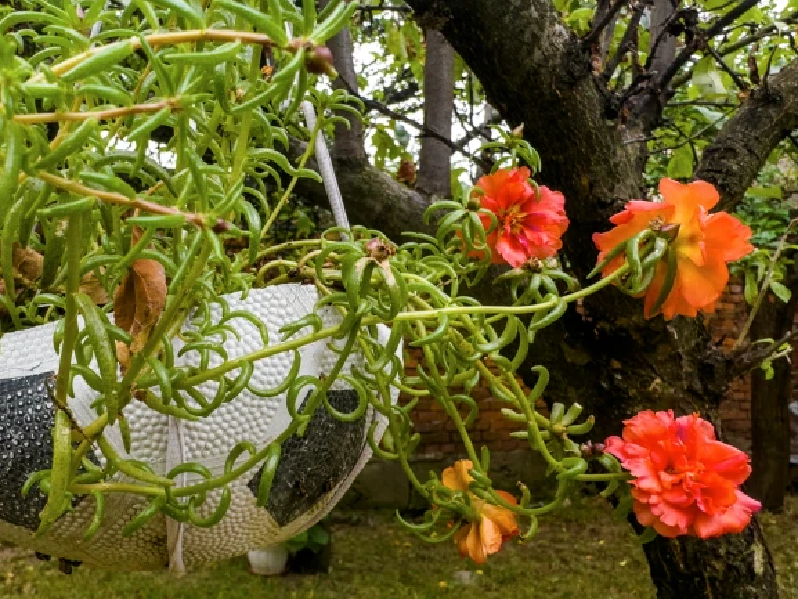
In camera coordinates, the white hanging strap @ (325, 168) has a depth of 16.9 inches.
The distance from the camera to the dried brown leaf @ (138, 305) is 14.5 inches.
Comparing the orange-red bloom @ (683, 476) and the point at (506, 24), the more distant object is the point at (506, 24).
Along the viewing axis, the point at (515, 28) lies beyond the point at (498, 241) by 7.8 inches.
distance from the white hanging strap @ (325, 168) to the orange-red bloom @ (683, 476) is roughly 7.4 inches
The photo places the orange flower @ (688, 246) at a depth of 15.9 inches.
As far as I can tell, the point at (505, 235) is 18.2 inches from the camera.
